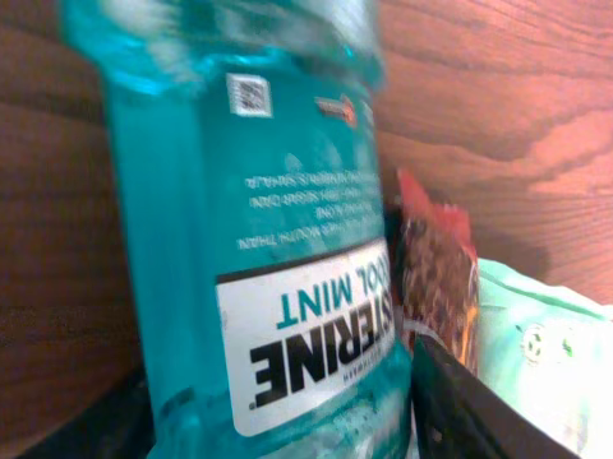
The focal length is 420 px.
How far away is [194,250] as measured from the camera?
0.060 metres

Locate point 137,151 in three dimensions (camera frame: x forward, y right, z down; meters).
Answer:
(0.061, -0.025, -0.012)

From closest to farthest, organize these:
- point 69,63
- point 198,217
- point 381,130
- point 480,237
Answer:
point 198,217 → point 69,63 → point 381,130 → point 480,237

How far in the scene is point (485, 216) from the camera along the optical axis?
0.175 metres

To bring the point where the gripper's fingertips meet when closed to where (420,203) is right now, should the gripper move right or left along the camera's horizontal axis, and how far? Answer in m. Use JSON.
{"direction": "right", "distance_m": 0.041}

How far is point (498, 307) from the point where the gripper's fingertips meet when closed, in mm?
85

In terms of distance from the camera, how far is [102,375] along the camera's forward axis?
8.8 centimetres

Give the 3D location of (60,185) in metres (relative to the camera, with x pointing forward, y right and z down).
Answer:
(0.085, -0.052, -0.009)

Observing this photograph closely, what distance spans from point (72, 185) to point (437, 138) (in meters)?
0.126

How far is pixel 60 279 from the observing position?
0.277ft

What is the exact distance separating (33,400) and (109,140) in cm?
5.7

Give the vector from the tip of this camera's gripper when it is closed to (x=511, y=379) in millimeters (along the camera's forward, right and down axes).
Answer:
(40, 70, 14)

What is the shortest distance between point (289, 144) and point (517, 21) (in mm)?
186

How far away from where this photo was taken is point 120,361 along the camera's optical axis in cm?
9.1

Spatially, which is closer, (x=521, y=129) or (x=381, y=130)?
(x=381, y=130)

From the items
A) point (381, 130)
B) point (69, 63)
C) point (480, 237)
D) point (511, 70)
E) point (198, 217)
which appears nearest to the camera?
point (198, 217)

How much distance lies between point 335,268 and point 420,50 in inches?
4.61

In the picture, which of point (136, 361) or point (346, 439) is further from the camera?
point (136, 361)

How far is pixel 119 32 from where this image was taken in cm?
6.1

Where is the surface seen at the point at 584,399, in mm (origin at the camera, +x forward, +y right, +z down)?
(147, 96, 59)

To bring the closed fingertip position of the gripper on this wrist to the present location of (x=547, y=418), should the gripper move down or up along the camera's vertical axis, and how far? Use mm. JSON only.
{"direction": "down", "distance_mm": 27}

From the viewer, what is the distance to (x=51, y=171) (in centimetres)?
8.4

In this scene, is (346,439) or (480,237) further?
(480,237)

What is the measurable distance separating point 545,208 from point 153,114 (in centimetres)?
20.1

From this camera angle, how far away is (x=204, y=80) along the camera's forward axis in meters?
0.061

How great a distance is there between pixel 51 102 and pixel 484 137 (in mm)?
159

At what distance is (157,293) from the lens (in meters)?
0.061
